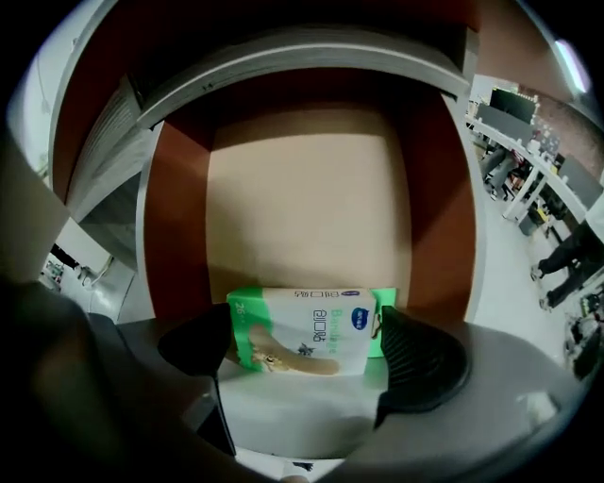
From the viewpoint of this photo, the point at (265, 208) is 11.8 cm away.
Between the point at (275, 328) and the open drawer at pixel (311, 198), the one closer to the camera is the point at (275, 328).
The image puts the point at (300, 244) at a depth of 11.5 cm.
